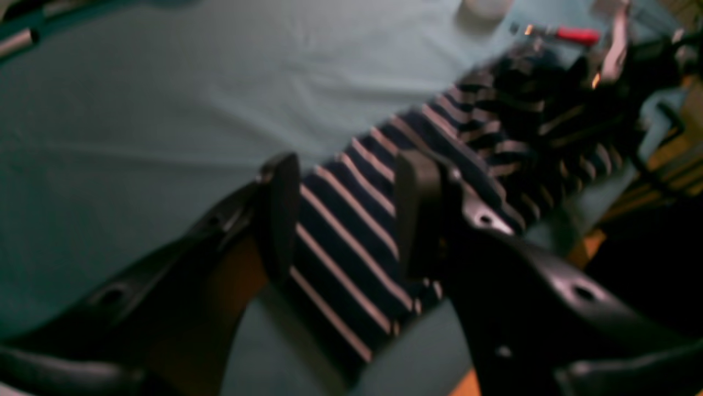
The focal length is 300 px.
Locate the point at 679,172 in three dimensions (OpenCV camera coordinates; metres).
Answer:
(0.683, -0.060, 0.620)

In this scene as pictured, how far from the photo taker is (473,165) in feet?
1.12

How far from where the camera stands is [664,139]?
1.519 ft

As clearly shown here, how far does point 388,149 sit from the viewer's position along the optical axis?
1.112 ft

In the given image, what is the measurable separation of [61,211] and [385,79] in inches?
14.50

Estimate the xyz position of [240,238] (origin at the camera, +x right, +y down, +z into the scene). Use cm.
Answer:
(-3.1, 1.0, 7.9)

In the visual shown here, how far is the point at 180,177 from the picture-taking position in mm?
288

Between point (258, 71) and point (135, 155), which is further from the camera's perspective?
point (258, 71)

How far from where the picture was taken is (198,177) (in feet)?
0.96

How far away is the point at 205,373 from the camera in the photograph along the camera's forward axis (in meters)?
0.07

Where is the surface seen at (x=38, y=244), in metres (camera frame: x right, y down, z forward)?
(-0.264, 0.036, 0.242)

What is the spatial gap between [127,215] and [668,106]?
759mm

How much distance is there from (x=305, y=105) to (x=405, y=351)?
28.1 centimetres

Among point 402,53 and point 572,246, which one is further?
point 402,53

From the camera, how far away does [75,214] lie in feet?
0.84

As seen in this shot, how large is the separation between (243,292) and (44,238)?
0.28 m

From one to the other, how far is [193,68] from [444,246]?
37.8 cm

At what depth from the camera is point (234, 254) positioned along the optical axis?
0.08 m

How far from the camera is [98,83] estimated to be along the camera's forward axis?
1.044 ft

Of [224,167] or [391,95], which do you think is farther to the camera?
[391,95]

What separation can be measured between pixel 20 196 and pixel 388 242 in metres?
0.33
